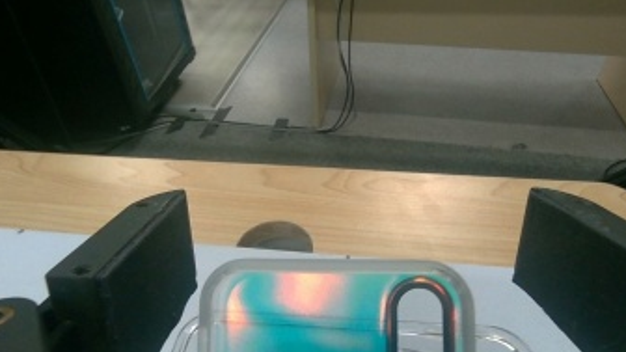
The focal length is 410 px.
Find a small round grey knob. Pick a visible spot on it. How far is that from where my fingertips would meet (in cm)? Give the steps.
Where the fingertips would meet: pixel (359, 243), depth ≈ 11.2 cm
Small round grey knob: pixel (272, 237), depth ≈ 26.8 cm
Forward = object depth − fingertip depth = 26.8 − 11.2 = 15.6 cm
Right of the fingertips ≈ -4.5 cm
Down from the fingertips ≈ 0.5 cm
Straight-line distance = √(forward² + right² + down²) = √(15.6² + (-4.5)² + 0.5²) = 16.2 cm
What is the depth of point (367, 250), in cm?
26.1
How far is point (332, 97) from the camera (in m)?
1.73
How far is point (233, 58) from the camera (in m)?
2.01
